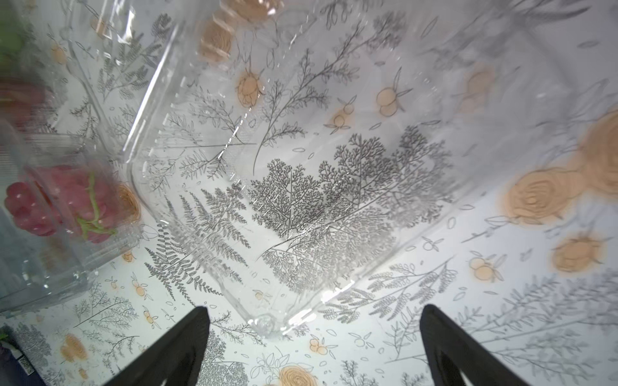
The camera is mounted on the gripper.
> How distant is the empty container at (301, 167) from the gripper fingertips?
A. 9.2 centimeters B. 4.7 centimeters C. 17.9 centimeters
A
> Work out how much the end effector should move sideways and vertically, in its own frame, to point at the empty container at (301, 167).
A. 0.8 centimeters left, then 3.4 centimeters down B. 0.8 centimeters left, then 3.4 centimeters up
B
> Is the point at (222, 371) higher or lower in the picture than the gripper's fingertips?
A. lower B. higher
A
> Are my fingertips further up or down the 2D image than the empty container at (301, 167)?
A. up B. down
B
